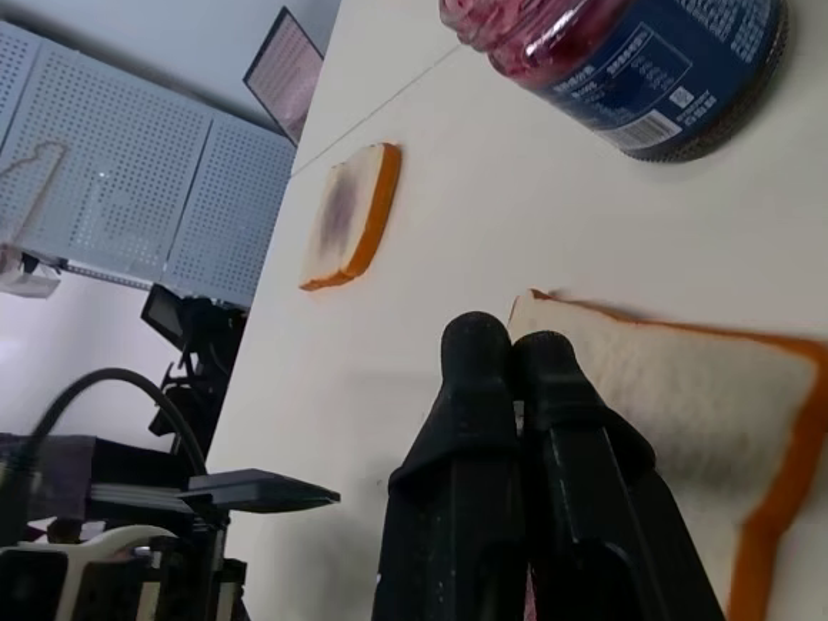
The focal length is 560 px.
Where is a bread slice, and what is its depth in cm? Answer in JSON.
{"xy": [353, 211], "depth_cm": 40.9}
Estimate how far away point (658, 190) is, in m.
0.180
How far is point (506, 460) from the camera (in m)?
0.066
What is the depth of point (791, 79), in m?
0.150
